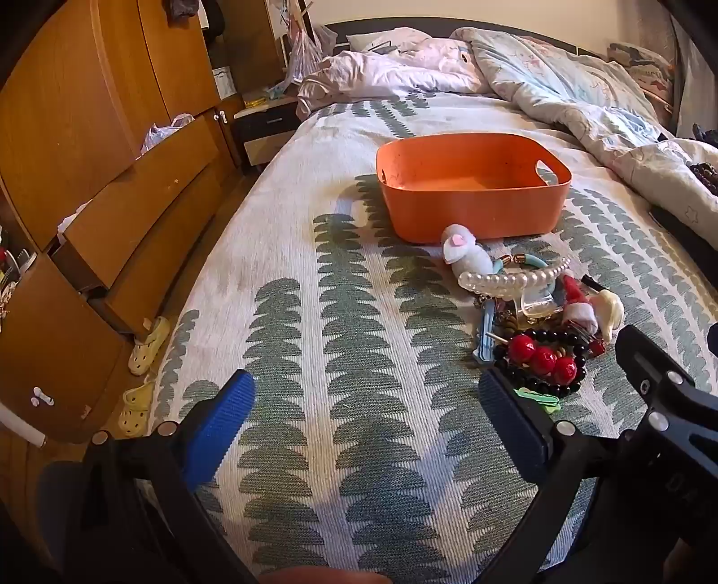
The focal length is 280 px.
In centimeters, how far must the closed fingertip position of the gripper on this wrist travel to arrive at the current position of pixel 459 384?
7.8

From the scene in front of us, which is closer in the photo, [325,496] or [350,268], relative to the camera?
[325,496]

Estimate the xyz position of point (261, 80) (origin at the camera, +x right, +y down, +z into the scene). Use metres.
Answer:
(-0.633, -1.364, 1.311)

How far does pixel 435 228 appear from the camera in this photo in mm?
244

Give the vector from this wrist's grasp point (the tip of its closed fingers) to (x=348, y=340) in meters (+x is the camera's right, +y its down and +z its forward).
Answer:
(-0.008, 0.000, 0.068)

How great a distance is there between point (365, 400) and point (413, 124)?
61.3 cm

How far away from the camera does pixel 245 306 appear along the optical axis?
0.790ft

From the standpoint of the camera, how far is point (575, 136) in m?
0.418

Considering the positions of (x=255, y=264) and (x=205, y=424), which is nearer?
(x=205, y=424)

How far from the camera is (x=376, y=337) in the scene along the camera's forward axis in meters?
0.199

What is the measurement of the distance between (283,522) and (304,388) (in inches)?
3.57

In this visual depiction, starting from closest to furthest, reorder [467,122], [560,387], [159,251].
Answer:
[560,387] → [467,122] → [159,251]

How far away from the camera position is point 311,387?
174 millimetres

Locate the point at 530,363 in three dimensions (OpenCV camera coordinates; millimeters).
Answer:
(111, 47, 153)

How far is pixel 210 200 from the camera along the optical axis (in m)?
1.068

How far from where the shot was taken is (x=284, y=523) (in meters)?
0.112

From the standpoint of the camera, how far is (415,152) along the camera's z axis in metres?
0.314

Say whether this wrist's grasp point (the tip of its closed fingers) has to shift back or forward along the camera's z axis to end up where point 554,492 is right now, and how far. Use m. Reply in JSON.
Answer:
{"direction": "back", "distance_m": 0.091}

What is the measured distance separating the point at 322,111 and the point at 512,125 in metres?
0.627

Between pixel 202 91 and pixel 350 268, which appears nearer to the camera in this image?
pixel 350 268

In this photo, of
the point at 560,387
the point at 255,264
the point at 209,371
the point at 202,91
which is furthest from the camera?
the point at 202,91

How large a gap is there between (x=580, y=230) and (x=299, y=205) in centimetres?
33.9

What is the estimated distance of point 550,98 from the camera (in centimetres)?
51.6

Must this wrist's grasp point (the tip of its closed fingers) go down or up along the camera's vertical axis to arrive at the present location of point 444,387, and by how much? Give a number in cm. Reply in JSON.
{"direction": "down", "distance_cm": 2.6}

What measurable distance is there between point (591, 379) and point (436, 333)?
0.132m

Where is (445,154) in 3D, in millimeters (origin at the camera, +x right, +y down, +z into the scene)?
(109, -177, 312)

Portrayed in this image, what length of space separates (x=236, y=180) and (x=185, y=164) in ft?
2.327
